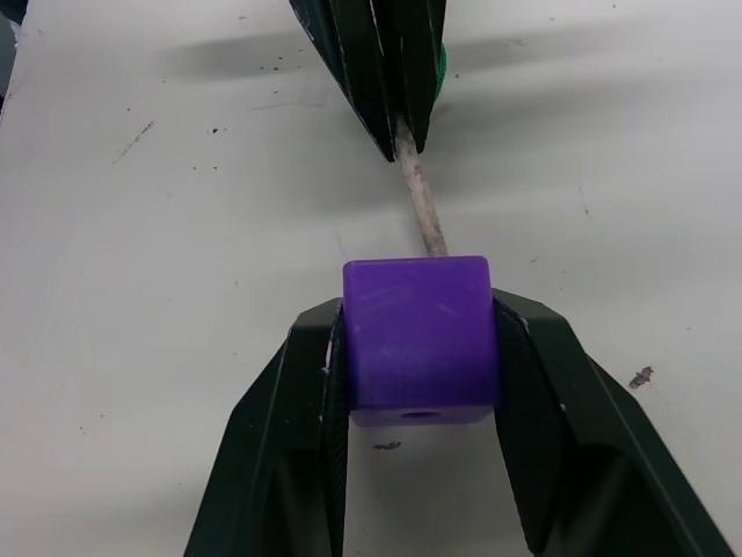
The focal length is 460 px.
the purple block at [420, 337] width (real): 2.6 cm
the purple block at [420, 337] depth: 8.0 cm
